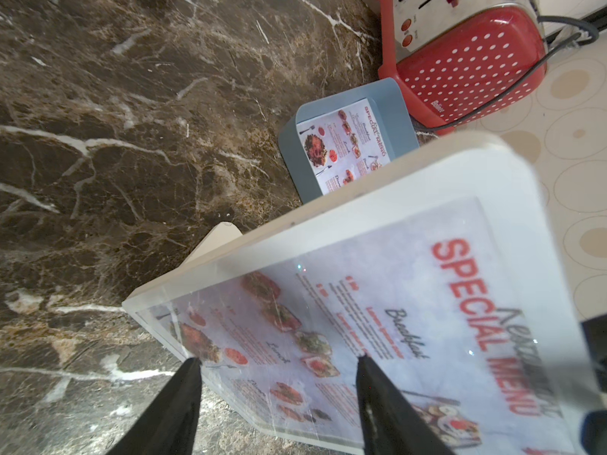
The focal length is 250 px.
> Distance of the spot at pixel (262, 337) relative to the spot at pixel (272, 390), in meters? Tell me briefly.
Roughly 0.056 m in a straight line.
> From this vantage point, how far off is the spot at pixel (272, 390), in meters? Tell me briefly.
0.172 m.
> the spot at pixel (262, 337) vs the spot at pixel (381, 283), which is further away
Tell me briefly.
I'd go with the spot at pixel (262, 337).
> What's the z-distance of the spot at pixel (57, 331) from the camera, in meters? Tell me briefly.
0.147 m.
> Which is farther from the spot the photo was taken from, the spot at pixel (558, 267) or the spot at pixel (320, 342)? Tell me briefly.
The spot at pixel (320, 342) is further.
> Would you say the spot at pixel (480, 440) lies more than 0.2 m from where the camera is?
No
